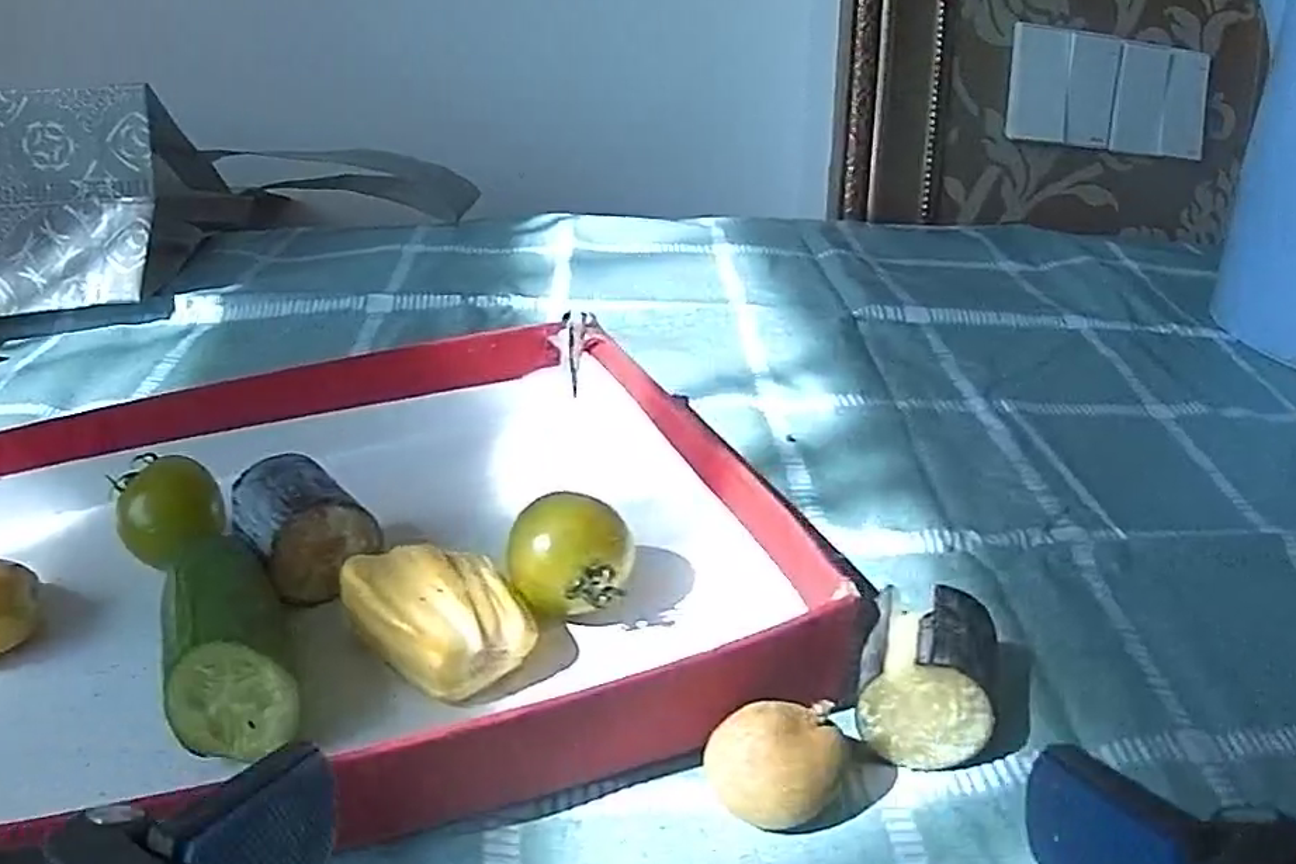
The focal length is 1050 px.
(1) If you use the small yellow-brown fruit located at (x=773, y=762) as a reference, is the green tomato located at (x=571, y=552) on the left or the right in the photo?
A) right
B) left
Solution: B
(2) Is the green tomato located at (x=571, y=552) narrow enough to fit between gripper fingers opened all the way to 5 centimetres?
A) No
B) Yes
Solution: B
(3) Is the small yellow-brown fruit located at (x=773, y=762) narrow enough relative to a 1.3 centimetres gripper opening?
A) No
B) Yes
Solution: A
